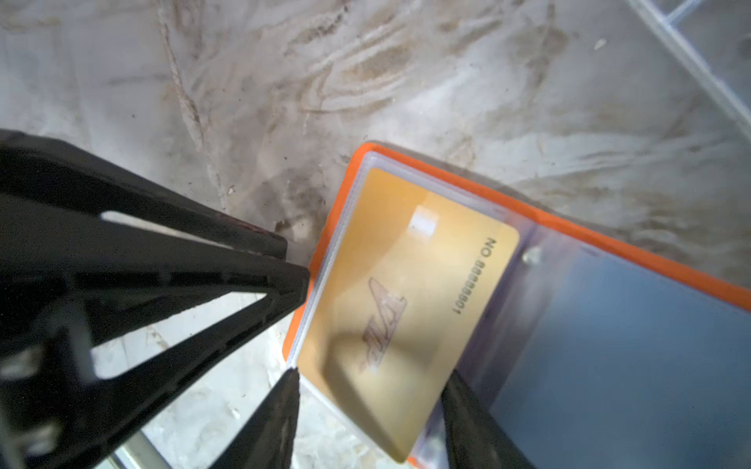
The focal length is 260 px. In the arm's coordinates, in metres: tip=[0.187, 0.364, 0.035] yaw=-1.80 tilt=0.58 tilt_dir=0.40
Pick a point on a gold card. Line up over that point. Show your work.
Gold card: pixel (406, 292)
Where the gripper would land: (369, 381)
Offset right in the picture ≈ 0.014 m
Offset up in the picture ≈ 0.032 m
Picture right, in the arm's axes = (cos(yaw), sin(yaw)) = (cos(-1.80), sin(-1.80)) = (-0.227, -0.974)
Picture up, in the arm's axes = (-sin(yaw), cos(yaw)) = (0.974, -0.227)
Move = offset right × picture right + offset up × picture up = 0.014 × (-0.227, -0.974) + 0.032 × (0.974, -0.227) = (0.028, -0.021) m
Target = tip + move = (0.187, 0.364) + (0.028, -0.021) = (0.215, 0.343) m
Length of the move = √(0.028² + (-0.021)²) = 0.035 m
Lined up before the move (within 0.02 m)? 0.035 ≥ 0.02, so no
